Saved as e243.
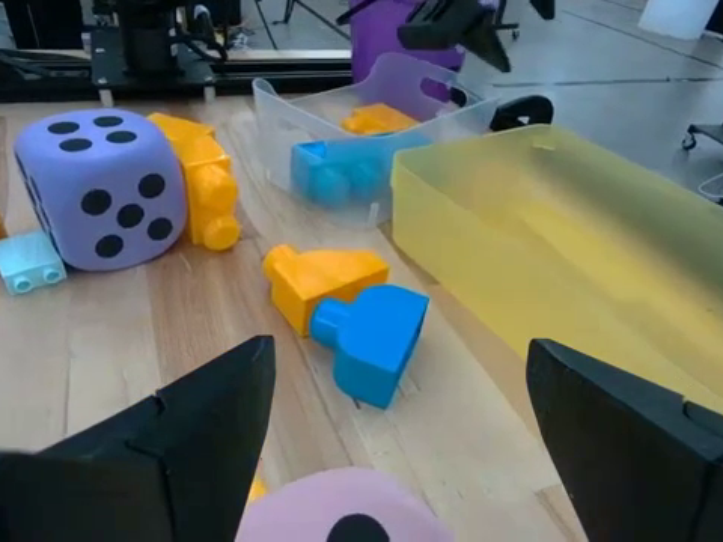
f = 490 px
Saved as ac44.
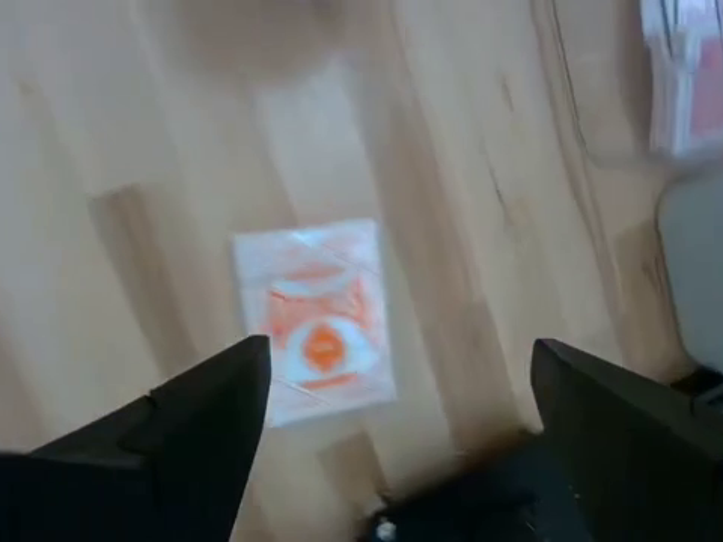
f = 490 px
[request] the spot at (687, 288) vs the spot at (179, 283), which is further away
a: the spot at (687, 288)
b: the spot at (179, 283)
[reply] a
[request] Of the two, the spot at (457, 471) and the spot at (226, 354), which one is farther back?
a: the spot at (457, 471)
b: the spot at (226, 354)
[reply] a
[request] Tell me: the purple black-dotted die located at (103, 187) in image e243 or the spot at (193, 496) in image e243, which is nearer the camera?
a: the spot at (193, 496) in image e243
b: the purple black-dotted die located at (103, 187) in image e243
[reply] a
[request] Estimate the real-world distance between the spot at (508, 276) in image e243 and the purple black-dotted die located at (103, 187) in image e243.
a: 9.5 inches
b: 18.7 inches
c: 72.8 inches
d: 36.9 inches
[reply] a
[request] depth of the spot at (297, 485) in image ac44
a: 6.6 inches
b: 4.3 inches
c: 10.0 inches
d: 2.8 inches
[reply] c
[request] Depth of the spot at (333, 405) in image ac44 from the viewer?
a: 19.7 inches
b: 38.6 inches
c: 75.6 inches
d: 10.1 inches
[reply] d
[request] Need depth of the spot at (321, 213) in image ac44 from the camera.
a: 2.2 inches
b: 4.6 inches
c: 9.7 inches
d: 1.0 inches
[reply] c
